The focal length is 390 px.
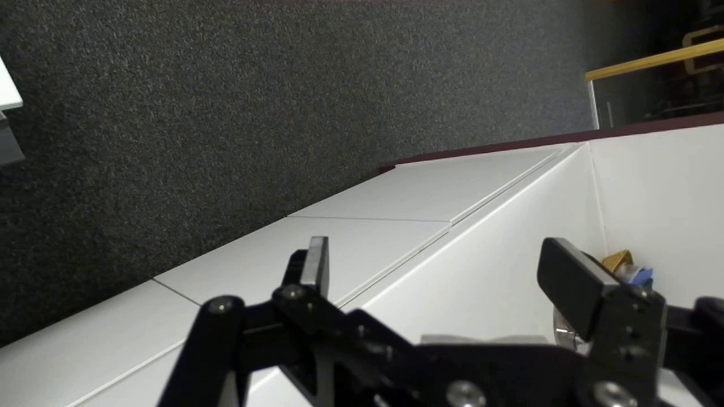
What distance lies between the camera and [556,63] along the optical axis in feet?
10.726

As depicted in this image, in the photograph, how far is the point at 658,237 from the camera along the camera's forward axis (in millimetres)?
1115

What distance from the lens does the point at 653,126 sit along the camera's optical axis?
109.7 cm

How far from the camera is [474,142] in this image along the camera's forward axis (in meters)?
2.441

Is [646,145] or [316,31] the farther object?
[316,31]

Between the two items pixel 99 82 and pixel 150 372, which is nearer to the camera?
pixel 150 372

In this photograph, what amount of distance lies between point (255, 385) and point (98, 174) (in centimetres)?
97.3

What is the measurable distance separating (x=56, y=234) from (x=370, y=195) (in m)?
0.916

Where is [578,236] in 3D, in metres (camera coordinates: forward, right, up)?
(1.093, 0.626, -0.093)

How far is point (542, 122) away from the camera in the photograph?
3078 millimetres

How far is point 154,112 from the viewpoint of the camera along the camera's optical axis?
1.237 meters

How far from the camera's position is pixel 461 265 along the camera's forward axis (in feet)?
2.387

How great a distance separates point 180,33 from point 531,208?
121.5cm

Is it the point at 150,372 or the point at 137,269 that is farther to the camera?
the point at 137,269

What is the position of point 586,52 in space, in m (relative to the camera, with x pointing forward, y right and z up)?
(3.726, 2.216, 1.445)

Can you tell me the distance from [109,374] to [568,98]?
12.443 feet

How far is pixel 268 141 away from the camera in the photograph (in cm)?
149.6
